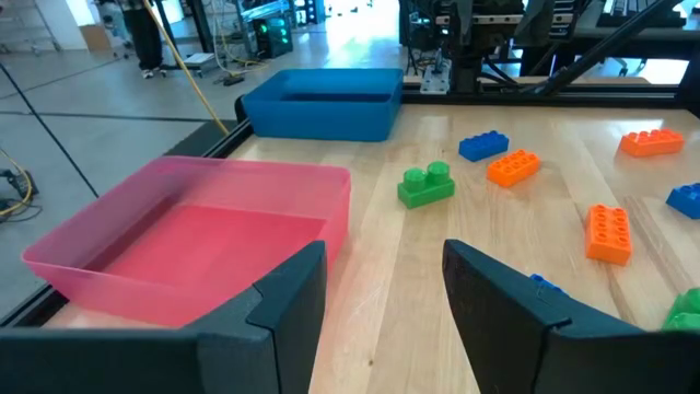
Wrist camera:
Query: What's the camera-distance offset of the surface at (543,119) beyond the surface at (532,21)? I need it in cm. A rough figure will do. Use a full sentence.
Result: Measured from the camera, the surface at (543,119) sits behind the surface at (532,21) by 16cm.
Query: What's the extra depth of the surface at (409,281) beyond the surface at (531,344)? I need it in cm. A rough figure will do. Use a full sentence.
Result: The distance from the camera to the surface at (409,281) exceeds that to the surface at (531,344) by 27cm.
Query: What distance separates the surface at (531,344) from the surface at (543,119)? I need it in cm. A rough figure will do. Use a full sentence.
Result: The distance from the surface at (531,344) to the surface at (543,119) is 63cm.
Query: is the surface at (70,210) behind the surface at (679,66) depth-wise
(yes/no)
Result: yes
Query: From this vantage point, how far off is the surface at (450,372)? I need it in cm. A rough figure will do. Use a full sentence.
Result: From the look of it, the surface at (450,372) is 26cm from the camera.
Query: Let me check the distance from the surface at (679,66) to the surface at (450,372). I need it in cm. A rough figure will do. Use a full sentence.
Result: The actual distance between the surface at (679,66) and the surface at (450,372) is close to 87cm.
Query: How far would I have to move to get from the surface at (409,281) to the surface at (532,21) in a straight line? I need it in cm. A rough figure will do. Use a full sentence.
Result: The straight-line distance between the surface at (409,281) and the surface at (532,21) is 36cm.
